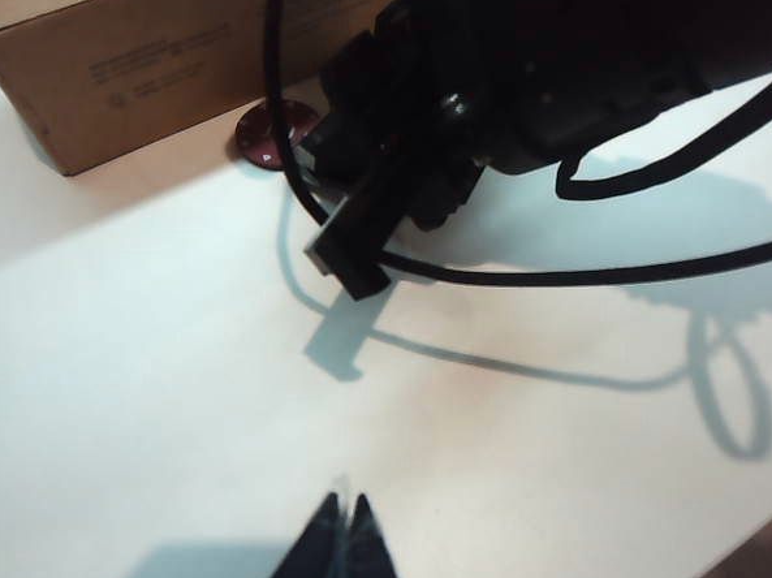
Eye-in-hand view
Would a small leftward shift of the gripper, as seen by the wrist camera, take it toward or away from the red chip at (253, 136)?
Answer:
toward
Which vertical line of a 3x3 composition grid lies closer to the cardboard box at (111, 59): right or left?
Answer:
left
Could the gripper sweep through the whole right half of the photo and hit the red chip at (253, 136)?
Answer:
no
